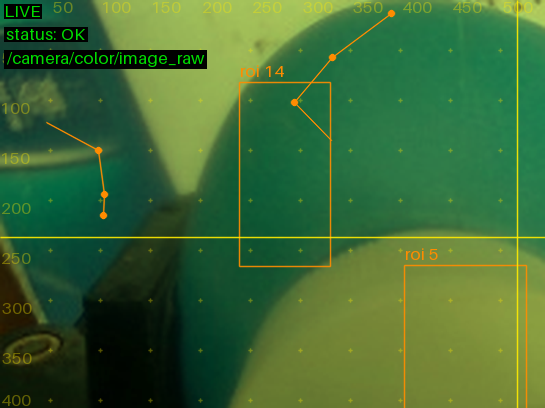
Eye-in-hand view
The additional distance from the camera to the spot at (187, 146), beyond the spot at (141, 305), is 263mm.
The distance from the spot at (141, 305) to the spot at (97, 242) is 170mm.
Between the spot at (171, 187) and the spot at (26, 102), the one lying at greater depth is the spot at (171, 187).
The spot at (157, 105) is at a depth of 346mm.
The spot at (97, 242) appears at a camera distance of 249mm.
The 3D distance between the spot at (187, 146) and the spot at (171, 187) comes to 26mm.
